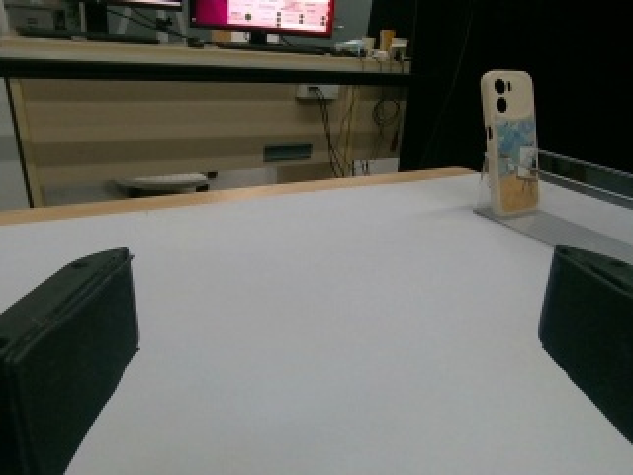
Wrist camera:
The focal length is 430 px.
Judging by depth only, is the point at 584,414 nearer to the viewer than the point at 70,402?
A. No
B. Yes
A.
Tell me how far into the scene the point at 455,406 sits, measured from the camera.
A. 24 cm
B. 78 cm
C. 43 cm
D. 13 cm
A.
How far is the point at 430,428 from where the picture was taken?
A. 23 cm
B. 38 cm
A.
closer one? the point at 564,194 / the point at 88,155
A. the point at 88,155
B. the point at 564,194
B.
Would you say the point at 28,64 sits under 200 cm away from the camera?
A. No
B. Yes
B.
